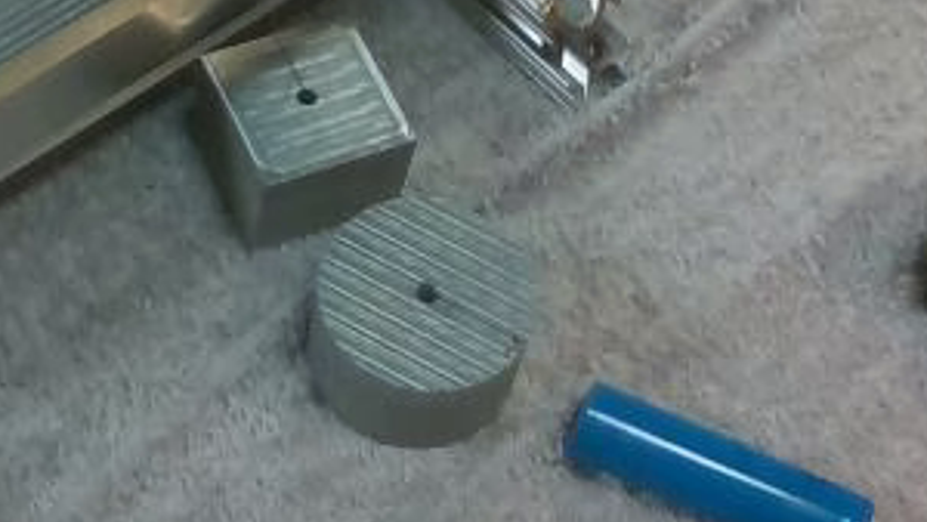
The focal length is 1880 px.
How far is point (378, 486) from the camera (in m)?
0.404
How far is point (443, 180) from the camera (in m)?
0.446
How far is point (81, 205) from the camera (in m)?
0.436
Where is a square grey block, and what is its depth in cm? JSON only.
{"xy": [301, 131], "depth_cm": 41.6}
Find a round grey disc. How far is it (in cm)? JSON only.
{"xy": [418, 332], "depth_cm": 39.4}
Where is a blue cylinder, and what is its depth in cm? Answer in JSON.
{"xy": [770, 501], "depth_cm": 38.7}
